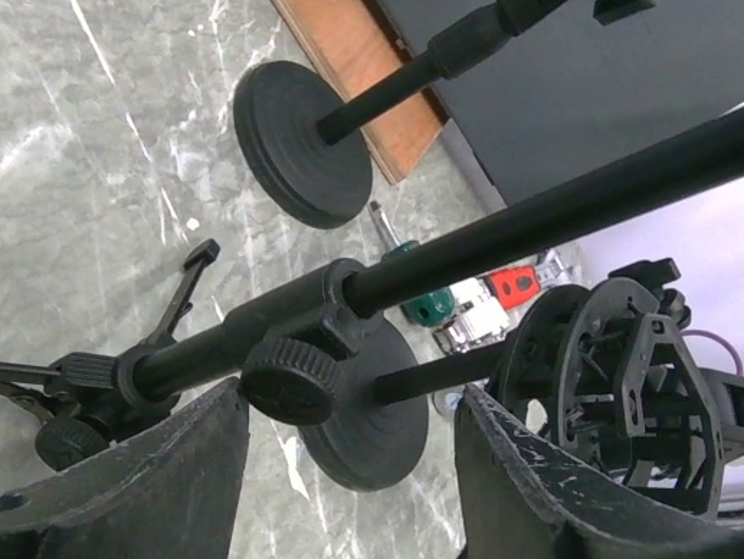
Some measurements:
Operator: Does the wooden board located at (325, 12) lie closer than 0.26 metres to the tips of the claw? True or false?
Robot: False
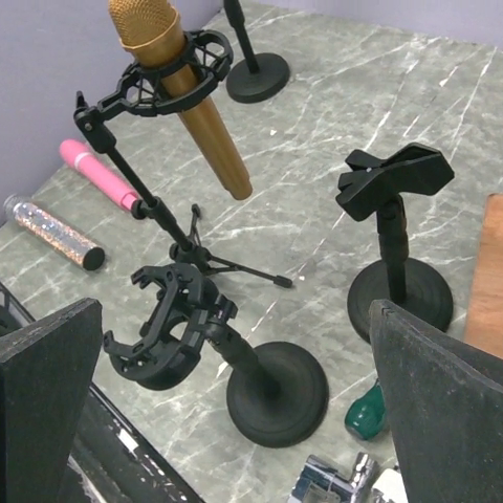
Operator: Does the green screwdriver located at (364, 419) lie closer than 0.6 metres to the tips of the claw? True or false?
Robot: True
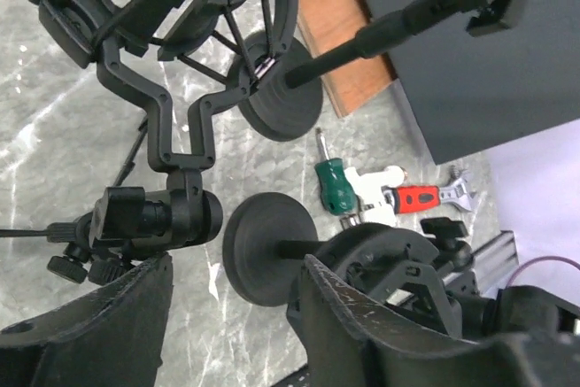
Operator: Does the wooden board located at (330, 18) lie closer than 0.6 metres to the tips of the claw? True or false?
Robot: True
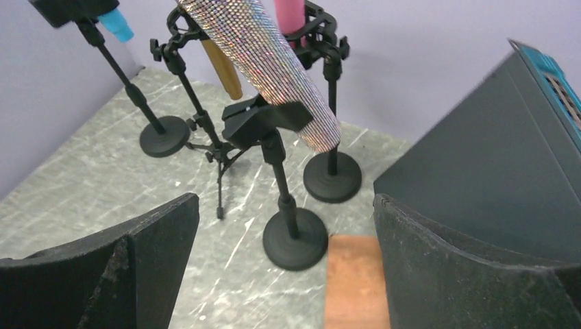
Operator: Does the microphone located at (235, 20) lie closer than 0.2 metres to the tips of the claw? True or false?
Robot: True
